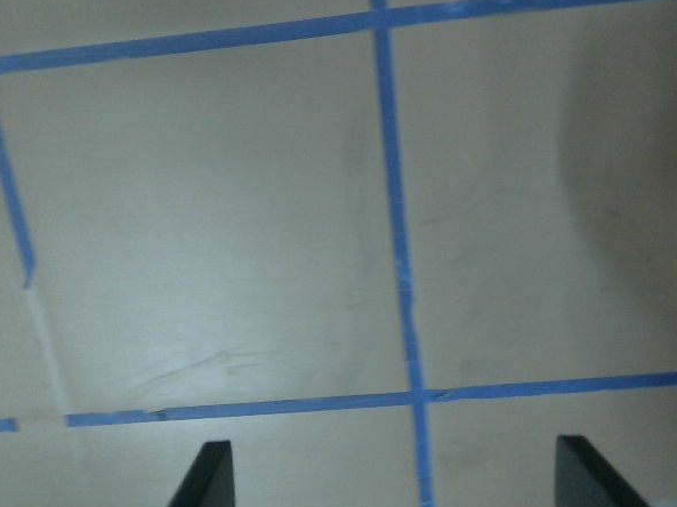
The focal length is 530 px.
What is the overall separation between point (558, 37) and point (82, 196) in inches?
11.82

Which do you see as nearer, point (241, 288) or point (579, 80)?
point (579, 80)

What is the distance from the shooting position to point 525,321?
1.106 ft

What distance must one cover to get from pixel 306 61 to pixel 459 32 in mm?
88

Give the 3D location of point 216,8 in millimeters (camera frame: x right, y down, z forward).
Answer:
(-70, -140, 306)

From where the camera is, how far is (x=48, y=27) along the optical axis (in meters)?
0.32

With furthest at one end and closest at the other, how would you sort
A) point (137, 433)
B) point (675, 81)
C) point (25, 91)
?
point (137, 433) > point (25, 91) > point (675, 81)

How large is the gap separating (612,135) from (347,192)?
0.520 ft

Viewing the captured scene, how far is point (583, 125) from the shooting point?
12.05 inches

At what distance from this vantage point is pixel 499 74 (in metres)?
0.30

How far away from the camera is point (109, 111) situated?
0.33 m

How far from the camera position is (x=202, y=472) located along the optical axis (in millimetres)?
127

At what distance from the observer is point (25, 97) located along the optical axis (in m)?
0.33

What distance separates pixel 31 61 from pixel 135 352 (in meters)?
0.19

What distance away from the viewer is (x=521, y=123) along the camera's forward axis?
308mm

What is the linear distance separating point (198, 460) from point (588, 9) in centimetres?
30.0

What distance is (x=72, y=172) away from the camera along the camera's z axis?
336mm

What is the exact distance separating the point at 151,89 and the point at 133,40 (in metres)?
0.03

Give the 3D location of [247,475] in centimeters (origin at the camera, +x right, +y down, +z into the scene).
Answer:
(-6.5, 15.9, 38.0)

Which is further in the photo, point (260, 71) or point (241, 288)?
point (241, 288)

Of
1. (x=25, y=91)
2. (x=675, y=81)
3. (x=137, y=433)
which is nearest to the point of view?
(x=675, y=81)

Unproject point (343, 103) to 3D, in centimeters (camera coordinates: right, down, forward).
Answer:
(0.3, -8.8, 31.3)

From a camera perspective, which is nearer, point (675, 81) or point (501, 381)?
point (675, 81)
